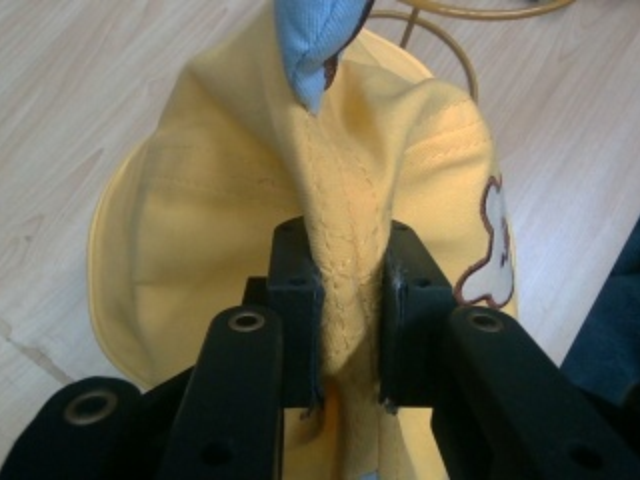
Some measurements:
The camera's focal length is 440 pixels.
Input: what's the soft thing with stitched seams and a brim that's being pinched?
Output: a fabric hat
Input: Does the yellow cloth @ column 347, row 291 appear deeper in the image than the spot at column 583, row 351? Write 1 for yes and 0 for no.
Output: 0
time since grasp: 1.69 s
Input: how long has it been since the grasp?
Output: it's been 1.69 s since the grasp.
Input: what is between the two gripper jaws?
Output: a fold of the yellow fabric is between the jaws.
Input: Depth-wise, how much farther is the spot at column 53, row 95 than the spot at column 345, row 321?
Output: About 10.9 inches
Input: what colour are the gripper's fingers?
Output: the gripper's fingers are black.
